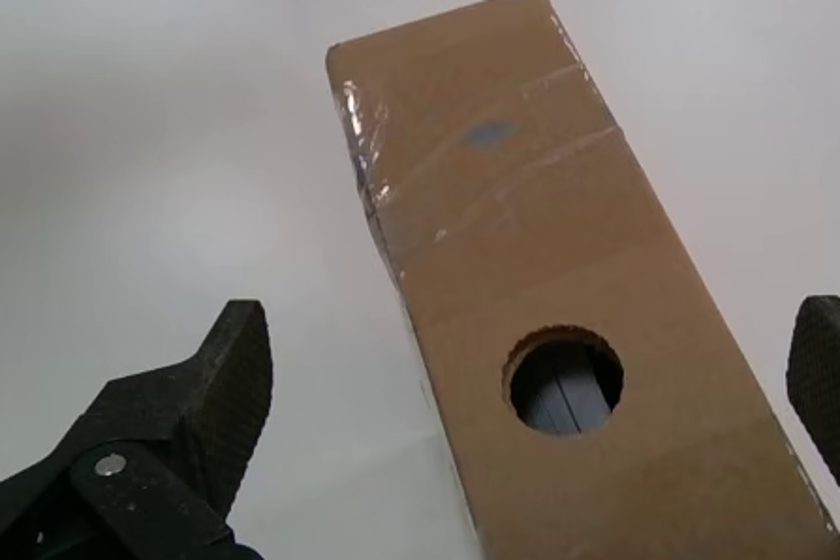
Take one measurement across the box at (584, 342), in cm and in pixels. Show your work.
Real span ≈ 5.0 cm
Opposite edges: (432, 390), (712, 302)
Span in the image = √((712 - 432)² + (390 - 302)²) = 294 px
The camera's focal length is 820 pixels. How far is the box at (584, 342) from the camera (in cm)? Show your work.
Depth = focal length × real span / span in the image = 820 × 5.0 / 294 = 13.9 cm
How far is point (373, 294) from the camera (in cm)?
42.6
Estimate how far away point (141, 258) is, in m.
0.449
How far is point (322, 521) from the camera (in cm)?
37.4
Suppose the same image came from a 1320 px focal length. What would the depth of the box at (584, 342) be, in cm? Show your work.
Depth = focal length × real span / span in the image = 1320 × 5.0 / 294 = 22.4 cm
